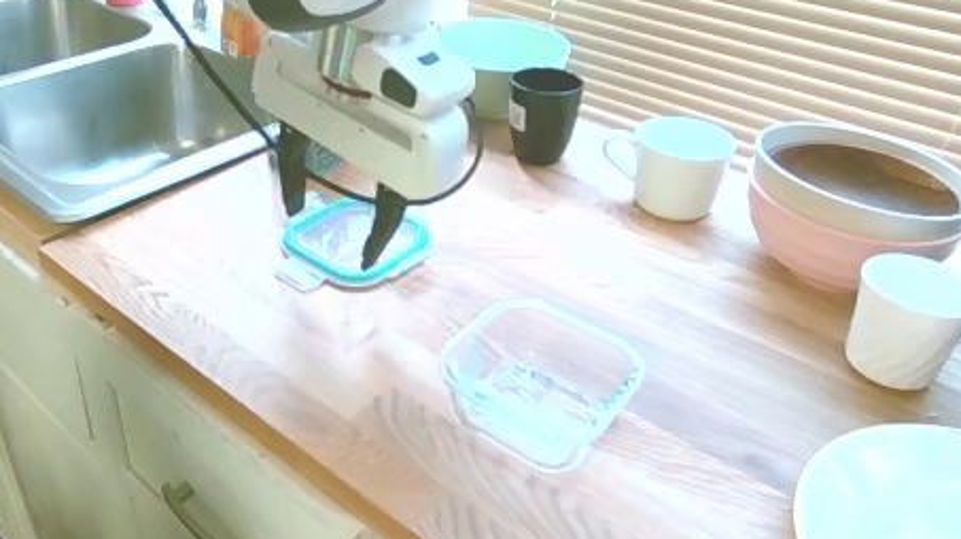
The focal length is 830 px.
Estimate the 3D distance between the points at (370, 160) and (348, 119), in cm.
3.6
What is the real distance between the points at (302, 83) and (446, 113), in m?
0.132
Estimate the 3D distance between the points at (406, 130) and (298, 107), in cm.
11.0
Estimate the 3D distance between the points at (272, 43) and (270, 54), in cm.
1.0
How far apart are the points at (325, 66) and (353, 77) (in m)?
0.024
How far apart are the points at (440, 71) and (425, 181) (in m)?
0.081
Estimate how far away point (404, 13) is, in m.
0.584
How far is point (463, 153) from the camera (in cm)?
63.1
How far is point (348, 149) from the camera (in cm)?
66.2
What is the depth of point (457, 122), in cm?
61.5
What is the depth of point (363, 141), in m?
0.649
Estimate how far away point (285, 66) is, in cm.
68.2
